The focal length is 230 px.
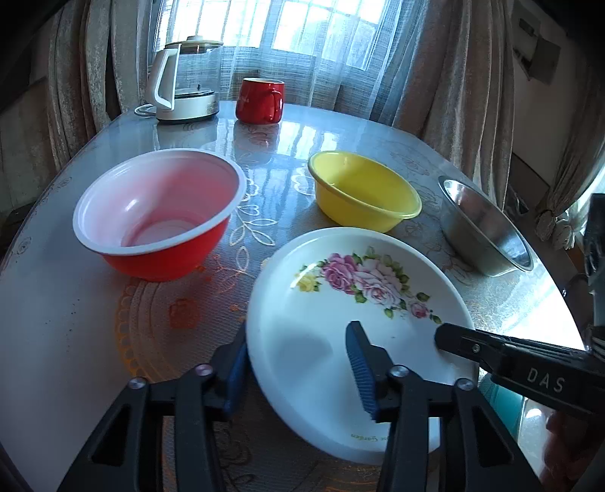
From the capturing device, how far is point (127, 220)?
0.14m

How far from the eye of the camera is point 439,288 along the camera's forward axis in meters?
0.15

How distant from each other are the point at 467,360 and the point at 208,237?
17.8 cm

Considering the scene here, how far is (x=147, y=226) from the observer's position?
15.9cm

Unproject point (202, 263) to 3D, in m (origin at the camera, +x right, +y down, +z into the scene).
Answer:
(-0.069, 0.000, 0.153)

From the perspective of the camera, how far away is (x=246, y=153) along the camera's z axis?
278mm

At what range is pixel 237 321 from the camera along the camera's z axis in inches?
5.20

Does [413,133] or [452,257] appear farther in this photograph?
[413,133]

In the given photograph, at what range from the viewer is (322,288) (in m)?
0.15

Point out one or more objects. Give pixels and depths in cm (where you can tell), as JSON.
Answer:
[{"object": "table", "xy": [56, 303]}, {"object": "steel bowl", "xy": [484, 227], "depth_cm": 25.5}, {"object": "yellow bowl", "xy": [363, 189], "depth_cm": 25.1}, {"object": "red mug", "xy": [261, 100], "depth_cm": 32.6}]

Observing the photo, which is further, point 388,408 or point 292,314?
point 292,314

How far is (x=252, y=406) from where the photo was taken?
102 millimetres

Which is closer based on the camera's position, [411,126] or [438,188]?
[438,188]

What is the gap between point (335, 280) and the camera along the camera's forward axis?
0.15 meters

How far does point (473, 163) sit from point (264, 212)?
3.533 feet

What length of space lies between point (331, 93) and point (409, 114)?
0.35 m

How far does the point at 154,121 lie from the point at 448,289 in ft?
1.77

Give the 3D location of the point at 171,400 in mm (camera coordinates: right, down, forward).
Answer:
(-46, 49, 63)
